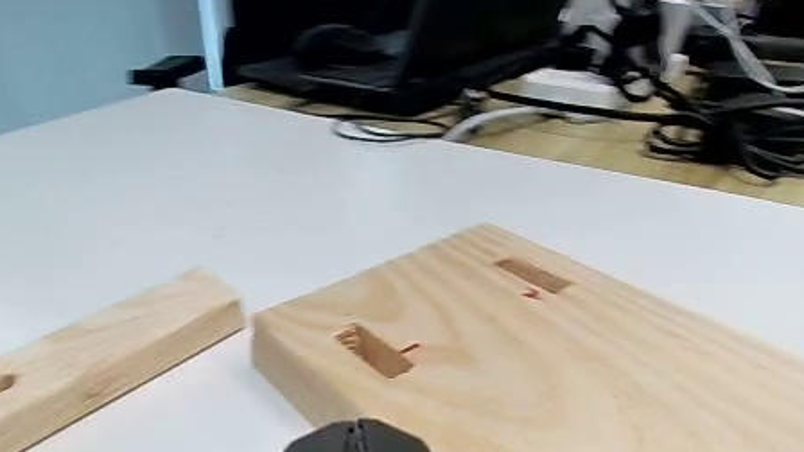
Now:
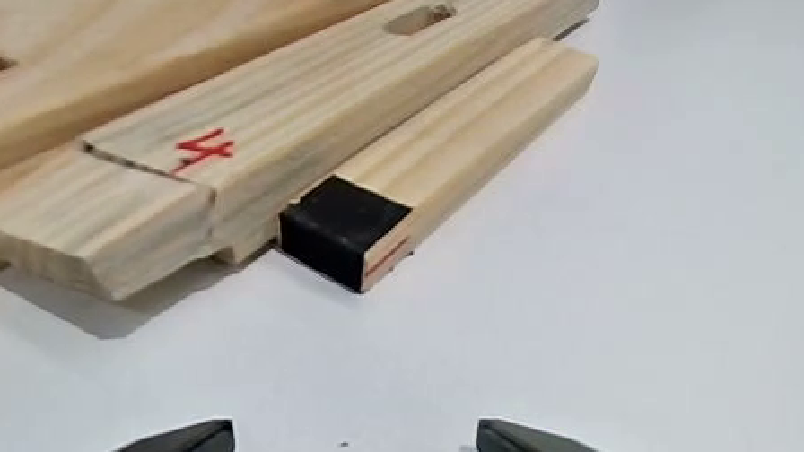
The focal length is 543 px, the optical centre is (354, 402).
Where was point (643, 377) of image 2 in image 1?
out of view
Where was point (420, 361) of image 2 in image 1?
out of view
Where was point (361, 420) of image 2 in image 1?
out of view
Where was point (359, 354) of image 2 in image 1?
out of view
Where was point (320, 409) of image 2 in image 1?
out of view
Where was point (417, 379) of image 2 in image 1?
out of view
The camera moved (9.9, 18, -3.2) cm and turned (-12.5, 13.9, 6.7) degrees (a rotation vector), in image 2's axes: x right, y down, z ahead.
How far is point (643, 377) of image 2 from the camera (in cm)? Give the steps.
Same point in image 1: out of view, so can't triangulate
Depth ≈ 12.5 cm
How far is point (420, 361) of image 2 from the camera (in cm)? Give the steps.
Same point in image 1: out of view, so can't triangulate
Depth ≈ 12.5 cm
